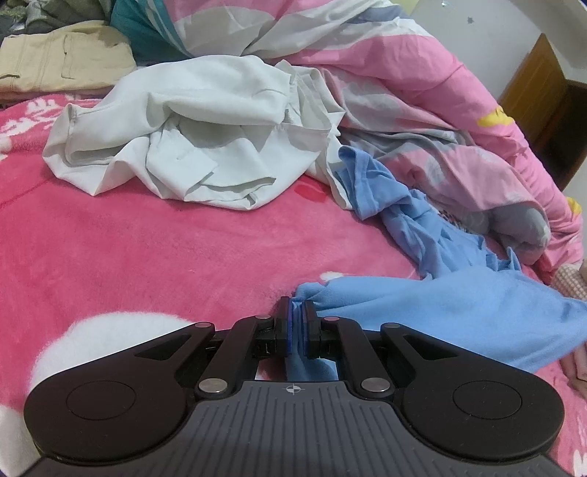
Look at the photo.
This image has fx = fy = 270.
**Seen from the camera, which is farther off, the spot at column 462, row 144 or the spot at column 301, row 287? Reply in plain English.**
I'd go with the spot at column 462, row 144.

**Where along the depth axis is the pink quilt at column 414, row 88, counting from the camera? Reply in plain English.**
37.4 centimetres, roughly.

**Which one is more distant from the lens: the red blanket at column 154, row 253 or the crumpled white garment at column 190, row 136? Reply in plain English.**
My answer is the crumpled white garment.

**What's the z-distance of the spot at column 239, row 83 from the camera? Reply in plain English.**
Close to 23.8 centimetres.

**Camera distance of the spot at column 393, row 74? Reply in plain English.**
The spot at column 393, row 74 sits about 35.4 centimetres away.

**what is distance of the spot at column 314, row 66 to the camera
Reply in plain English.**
Estimated at 34.6 centimetres.

